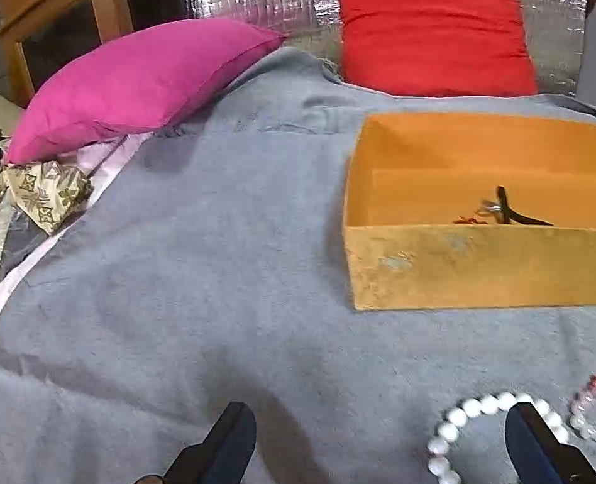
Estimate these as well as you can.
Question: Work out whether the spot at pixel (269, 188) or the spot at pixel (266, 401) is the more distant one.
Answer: Farther: the spot at pixel (269, 188)

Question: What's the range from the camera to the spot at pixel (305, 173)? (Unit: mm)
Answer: Roughly 411 millimeters.

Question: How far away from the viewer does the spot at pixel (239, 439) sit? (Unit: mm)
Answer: It's roughly 96 millimeters from the lens.

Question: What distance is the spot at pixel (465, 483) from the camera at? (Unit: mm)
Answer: Roughly 138 millimeters.

